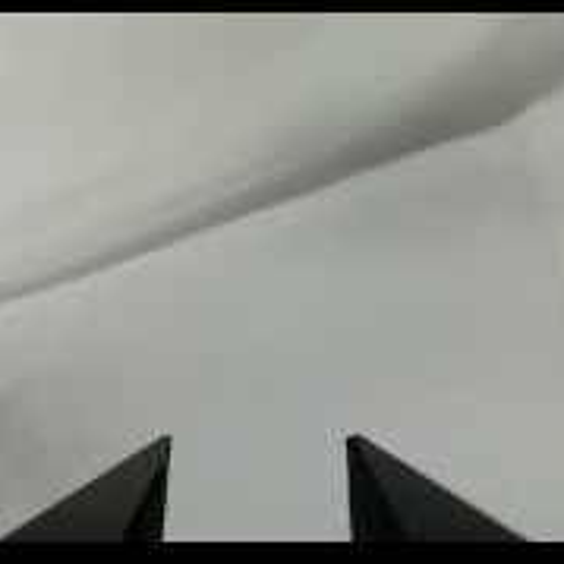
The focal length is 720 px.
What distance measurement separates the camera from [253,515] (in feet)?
1.093

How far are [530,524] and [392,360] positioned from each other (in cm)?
7.6

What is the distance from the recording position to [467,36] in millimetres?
249

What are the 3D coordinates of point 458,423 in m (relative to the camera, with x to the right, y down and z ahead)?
(0.066, 0.053, 0.270)

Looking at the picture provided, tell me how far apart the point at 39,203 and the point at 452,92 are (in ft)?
0.785

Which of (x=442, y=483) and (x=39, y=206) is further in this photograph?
(x=39, y=206)

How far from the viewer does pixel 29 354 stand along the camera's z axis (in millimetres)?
422

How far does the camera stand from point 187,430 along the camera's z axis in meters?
0.353

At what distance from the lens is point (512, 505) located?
260 mm

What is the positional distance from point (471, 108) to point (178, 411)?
0.198 m

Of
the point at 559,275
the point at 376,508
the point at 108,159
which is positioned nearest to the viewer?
the point at 376,508

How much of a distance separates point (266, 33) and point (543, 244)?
13.9 centimetres

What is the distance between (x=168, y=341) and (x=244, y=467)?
71mm

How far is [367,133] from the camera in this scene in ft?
0.906

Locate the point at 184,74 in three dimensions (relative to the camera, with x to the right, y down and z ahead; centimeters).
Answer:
(-4.4, -9.3, 32.5)

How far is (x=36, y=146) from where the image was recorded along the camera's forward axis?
15.39 inches

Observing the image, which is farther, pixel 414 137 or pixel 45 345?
pixel 45 345

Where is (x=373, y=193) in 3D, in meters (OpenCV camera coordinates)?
(0.035, -0.033, 0.277)

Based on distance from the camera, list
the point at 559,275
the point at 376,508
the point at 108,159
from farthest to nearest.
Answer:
the point at 108,159, the point at 559,275, the point at 376,508

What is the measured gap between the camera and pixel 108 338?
14.87 inches

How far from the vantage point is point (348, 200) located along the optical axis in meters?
0.284

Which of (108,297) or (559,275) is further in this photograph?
(108,297)

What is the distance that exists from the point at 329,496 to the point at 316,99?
0.164m
